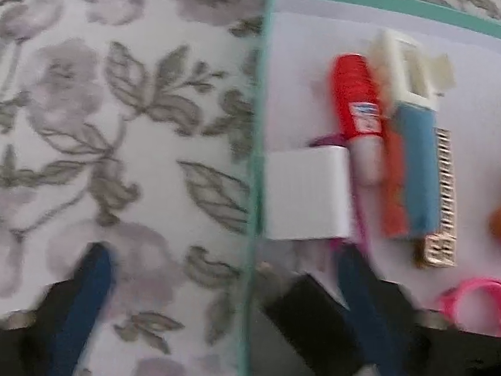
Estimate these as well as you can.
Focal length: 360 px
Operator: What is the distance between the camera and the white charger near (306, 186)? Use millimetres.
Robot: 158
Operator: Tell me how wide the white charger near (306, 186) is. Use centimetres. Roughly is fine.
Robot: 4
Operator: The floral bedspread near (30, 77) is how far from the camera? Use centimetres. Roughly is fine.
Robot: 23
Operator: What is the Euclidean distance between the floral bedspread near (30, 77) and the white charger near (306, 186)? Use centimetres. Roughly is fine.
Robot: 20
